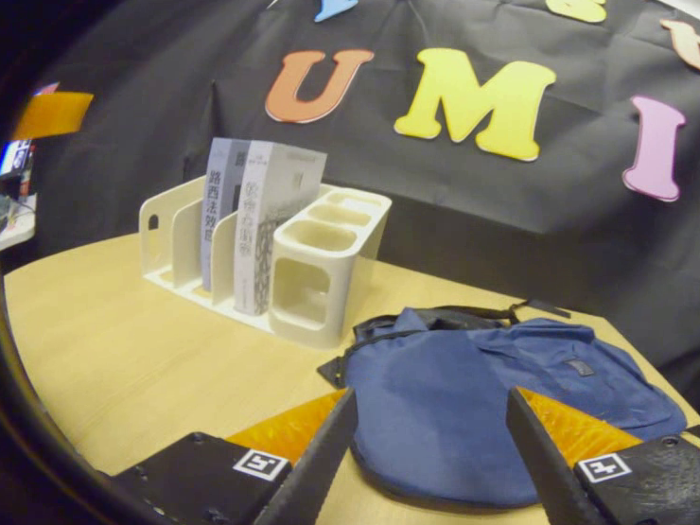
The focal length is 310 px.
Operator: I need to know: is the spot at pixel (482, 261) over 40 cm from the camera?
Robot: Yes.
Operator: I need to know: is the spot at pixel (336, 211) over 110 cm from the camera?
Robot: No.
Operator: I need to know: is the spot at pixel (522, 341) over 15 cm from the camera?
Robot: Yes.
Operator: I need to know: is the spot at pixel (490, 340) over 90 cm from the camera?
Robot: No.
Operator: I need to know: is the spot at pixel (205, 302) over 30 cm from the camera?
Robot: Yes.
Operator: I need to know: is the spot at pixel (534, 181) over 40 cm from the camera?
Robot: Yes.
